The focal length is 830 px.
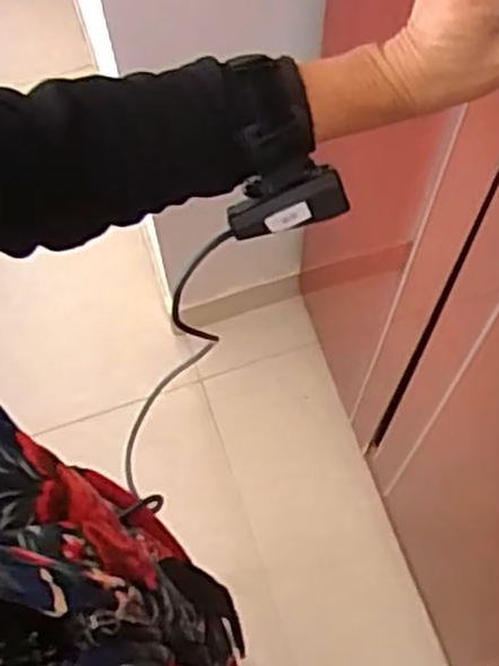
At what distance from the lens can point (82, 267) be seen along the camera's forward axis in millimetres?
1456

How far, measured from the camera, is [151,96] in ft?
1.367

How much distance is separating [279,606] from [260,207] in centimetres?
109.8

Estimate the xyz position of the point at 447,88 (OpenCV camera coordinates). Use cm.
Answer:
(10.5, -12.9, 42.6)

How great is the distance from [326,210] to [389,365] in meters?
0.882

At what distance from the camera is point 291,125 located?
42.5 cm

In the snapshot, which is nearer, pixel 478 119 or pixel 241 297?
pixel 478 119

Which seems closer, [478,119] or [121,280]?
[478,119]

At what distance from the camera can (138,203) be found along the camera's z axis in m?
0.441

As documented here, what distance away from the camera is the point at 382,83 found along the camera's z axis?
0.423 m

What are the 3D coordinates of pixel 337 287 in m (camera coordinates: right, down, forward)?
(0.162, -0.085, 1.515)

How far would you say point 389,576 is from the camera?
142.8 cm

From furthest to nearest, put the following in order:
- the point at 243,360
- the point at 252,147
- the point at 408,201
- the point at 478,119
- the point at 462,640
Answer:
1. the point at 243,360
2. the point at 408,201
3. the point at 462,640
4. the point at 478,119
5. the point at 252,147

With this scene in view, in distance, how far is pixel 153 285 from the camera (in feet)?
4.834

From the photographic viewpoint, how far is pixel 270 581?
4.704ft

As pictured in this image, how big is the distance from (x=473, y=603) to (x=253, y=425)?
48.3 cm

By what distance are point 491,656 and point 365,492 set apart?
39.4 centimetres

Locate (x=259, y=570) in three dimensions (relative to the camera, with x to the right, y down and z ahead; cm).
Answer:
(1.6, 39.3, 143.3)

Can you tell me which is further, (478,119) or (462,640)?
(462,640)

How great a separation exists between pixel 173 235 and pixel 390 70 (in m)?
1.056

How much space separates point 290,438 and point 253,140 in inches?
42.55

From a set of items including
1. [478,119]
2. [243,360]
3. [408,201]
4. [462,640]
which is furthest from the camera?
[243,360]

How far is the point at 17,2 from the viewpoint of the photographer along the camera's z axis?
6.034ft
